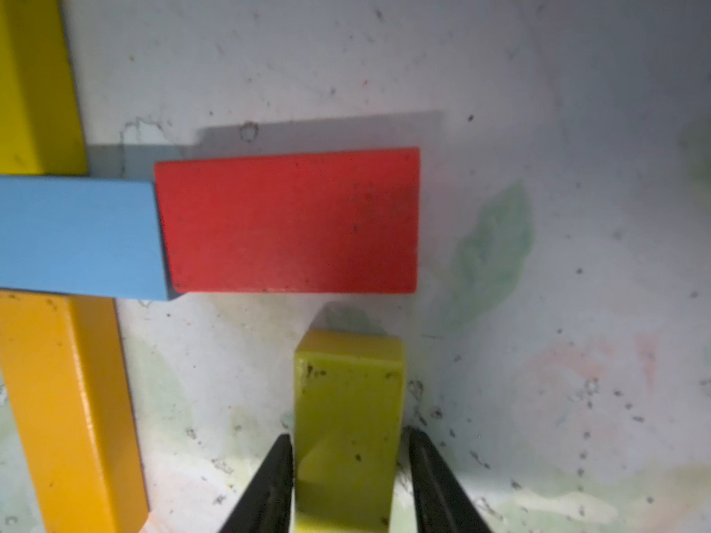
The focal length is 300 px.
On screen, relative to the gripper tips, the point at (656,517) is lower.
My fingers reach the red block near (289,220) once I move 1.2 cm left, 6.7 cm up and 0.2 cm forward.
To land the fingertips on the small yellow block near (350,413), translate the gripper 0.2 cm right, 2.3 cm up and 0.9 cm back.
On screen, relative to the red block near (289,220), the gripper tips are lower.
